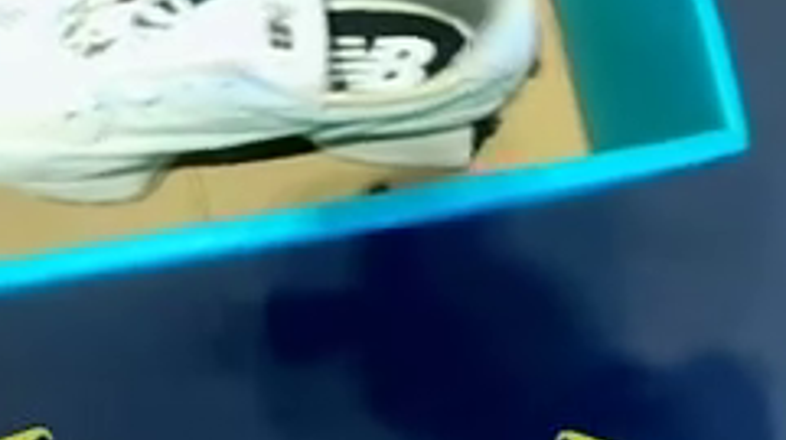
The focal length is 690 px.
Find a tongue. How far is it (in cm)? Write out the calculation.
Pixel: (265, 27)
Edges: (190, 29), (324, 29)
Size in pixels = 324 - 190 = 134 px
Real size: about 5.2 cm
Depth = focal length * real size / size in pixels = 690 * 5.2 / 134 = 26.8 cm
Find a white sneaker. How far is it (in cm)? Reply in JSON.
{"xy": [366, 53], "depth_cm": 31.5}
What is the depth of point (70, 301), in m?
0.351
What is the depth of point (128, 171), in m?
0.314
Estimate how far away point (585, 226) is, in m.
0.352
